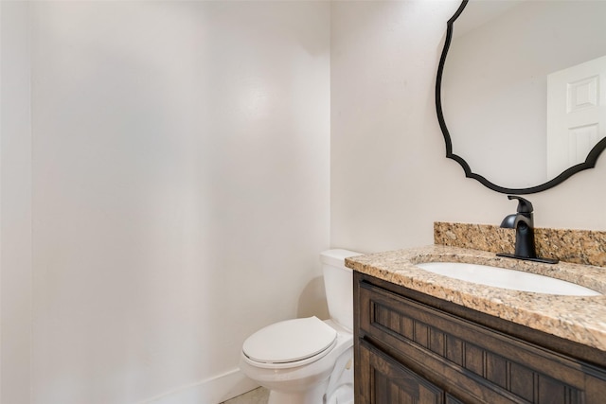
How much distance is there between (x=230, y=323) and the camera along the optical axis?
1.55m

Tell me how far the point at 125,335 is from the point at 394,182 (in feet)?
5.08

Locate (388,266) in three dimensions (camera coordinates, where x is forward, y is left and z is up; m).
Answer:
(0.81, -0.26, -0.19)

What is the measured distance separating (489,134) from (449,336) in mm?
851

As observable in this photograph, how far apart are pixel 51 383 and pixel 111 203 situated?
0.80m

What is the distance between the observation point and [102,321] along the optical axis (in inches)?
48.8

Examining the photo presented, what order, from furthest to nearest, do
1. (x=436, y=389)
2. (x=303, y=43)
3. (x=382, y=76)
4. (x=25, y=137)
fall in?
(x=303, y=43)
(x=382, y=76)
(x=25, y=137)
(x=436, y=389)

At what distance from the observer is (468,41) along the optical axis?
115 centimetres

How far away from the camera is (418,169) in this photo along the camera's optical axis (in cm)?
134

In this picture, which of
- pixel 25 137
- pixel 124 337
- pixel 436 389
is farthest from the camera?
pixel 124 337

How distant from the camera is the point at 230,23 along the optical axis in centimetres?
154

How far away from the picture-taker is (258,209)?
1.65m

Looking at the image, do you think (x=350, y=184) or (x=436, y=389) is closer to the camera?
(x=436, y=389)

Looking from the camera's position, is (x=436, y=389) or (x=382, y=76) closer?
(x=436, y=389)

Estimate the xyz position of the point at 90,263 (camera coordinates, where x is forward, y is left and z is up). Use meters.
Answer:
(1.22, 0.96, -0.28)

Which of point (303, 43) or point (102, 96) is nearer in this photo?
point (102, 96)

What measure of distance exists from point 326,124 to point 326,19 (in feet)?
2.45

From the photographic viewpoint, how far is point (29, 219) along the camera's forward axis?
1.10 meters

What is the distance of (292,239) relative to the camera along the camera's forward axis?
1771 mm

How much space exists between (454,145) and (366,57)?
0.81 meters

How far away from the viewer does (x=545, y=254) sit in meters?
0.91

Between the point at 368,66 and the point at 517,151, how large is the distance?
3.15 feet

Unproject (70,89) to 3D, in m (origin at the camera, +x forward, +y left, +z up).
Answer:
(1.17, 1.01, 0.49)
